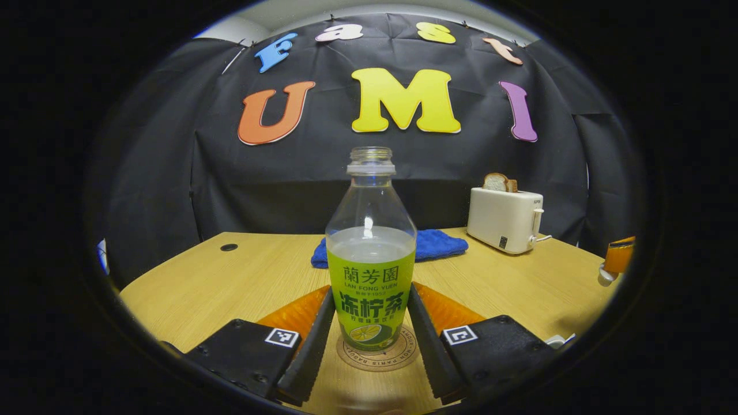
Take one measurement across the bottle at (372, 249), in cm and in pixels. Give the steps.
Real size ≈ 5.4 cm
Opposite edges: (326, 249), (415, 249)
Size in the image = 415 − 326 = 89 px
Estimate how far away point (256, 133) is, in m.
0.500
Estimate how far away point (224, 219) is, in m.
0.557
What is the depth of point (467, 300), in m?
0.202
